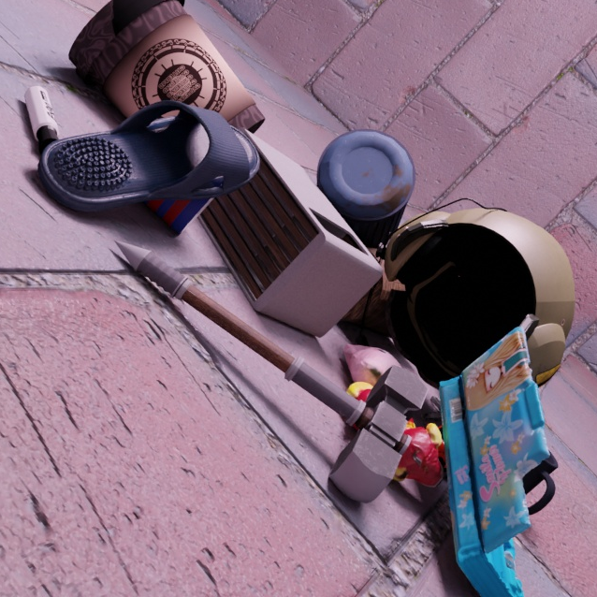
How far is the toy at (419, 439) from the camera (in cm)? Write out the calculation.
Edges: (371, 384), (425, 486)
Real size: about 11.8 cm
Size in the image = sqrt((425 - 371)^2 + (486 - 384)^2) = 115 px
Focal length: about 860 px
Distance = focal length * real size / size in the image = 860 * 11.8 / 115 = 88.2 cm
